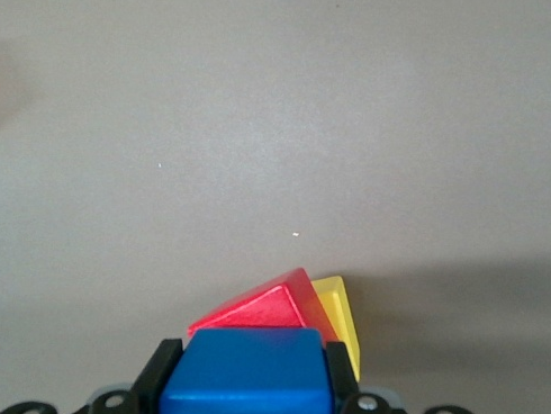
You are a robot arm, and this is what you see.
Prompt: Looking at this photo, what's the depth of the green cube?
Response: Not in view.

Prompt: Length of the straight line joining the yellow block at (340, 317) and the spot at pixel (485, 315)?
Response: 9.4 cm.

Prompt: Which has more distance from the camera: the red block or the spot at pixel (473, 350)?
Response: The spot at pixel (473, 350).

Prompt: Distance, the spot at pixel (535, 252) to the spot at pixel (72, 280)?
Response: 29.6 cm.

